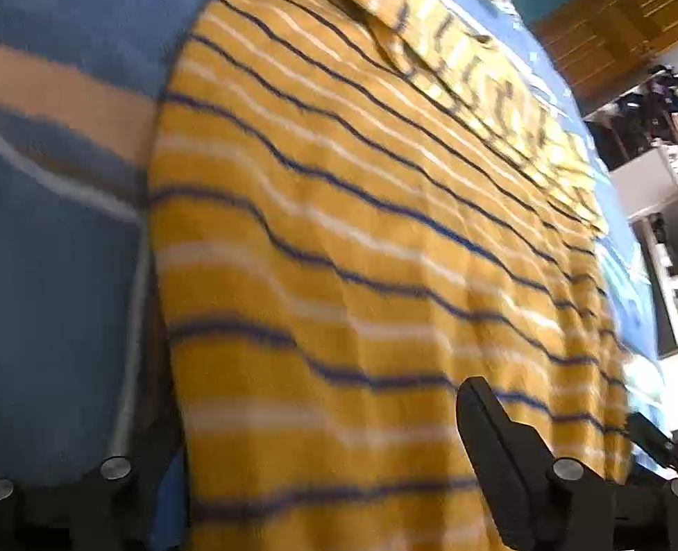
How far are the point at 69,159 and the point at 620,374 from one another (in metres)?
0.38

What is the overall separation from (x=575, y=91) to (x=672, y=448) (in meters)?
2.76

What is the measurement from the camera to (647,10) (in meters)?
1.87

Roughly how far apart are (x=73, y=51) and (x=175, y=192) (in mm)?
77

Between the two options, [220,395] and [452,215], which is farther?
[452,215]

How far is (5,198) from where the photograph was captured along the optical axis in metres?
0.09

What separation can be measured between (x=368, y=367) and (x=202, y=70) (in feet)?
0.42

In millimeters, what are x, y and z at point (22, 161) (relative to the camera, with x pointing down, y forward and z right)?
(-33, 96, -92)

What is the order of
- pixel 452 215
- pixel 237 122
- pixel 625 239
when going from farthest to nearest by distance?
pixel 625 239 > pixel 452 215 > pixel 237 122

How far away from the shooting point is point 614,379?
11.27 inches

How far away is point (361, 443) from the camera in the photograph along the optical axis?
0.407 feet

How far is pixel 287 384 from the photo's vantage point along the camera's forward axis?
4.10 inches

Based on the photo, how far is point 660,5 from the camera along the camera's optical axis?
179.0cm

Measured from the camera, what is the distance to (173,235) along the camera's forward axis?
0.11 metres

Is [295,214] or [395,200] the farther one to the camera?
[395,200]

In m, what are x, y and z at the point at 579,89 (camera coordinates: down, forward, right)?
(-1.204, 2.254, 1.551)

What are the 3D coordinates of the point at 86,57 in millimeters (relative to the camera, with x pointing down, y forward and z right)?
(-79, 121, -93)

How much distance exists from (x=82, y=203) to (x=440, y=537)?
0.15 m

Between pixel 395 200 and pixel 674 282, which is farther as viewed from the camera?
pixel 674 282

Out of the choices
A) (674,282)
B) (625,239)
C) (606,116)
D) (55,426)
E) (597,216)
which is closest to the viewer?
(55,426)

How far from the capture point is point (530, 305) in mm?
231

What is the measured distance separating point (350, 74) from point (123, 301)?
17.6 centimetres

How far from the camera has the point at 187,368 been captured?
3.65 inches
